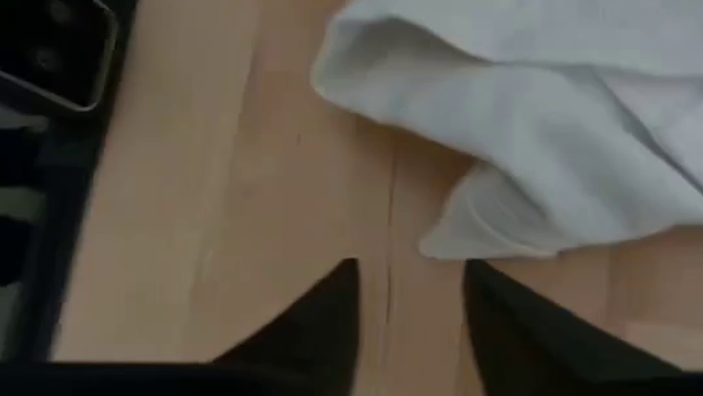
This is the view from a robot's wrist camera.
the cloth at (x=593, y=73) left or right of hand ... right
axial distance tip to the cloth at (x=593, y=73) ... 2.3 centimetres
